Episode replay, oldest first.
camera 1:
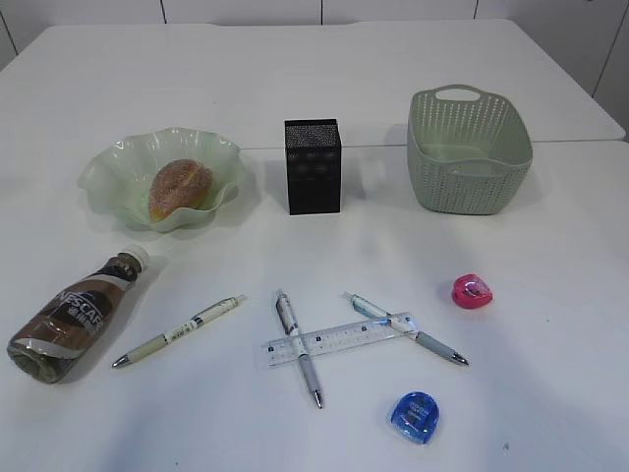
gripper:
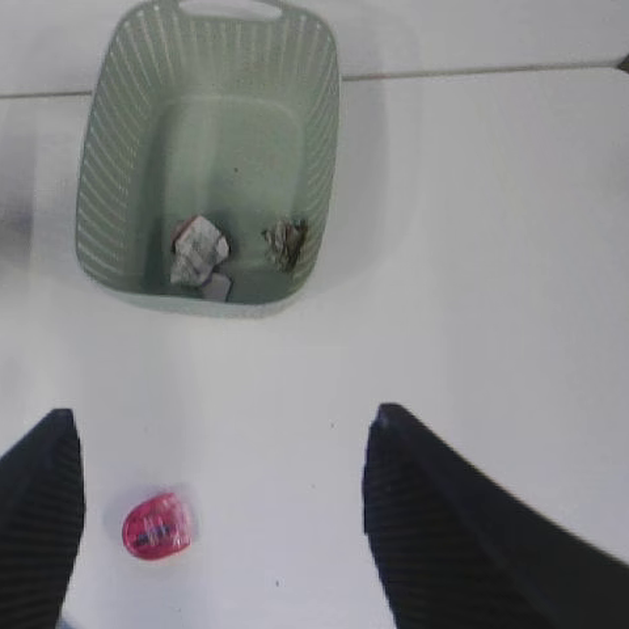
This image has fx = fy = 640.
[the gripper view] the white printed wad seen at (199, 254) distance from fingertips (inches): 12.9
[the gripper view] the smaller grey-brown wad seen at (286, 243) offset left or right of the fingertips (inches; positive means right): 2.1
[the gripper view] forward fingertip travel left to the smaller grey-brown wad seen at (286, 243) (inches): 13.0
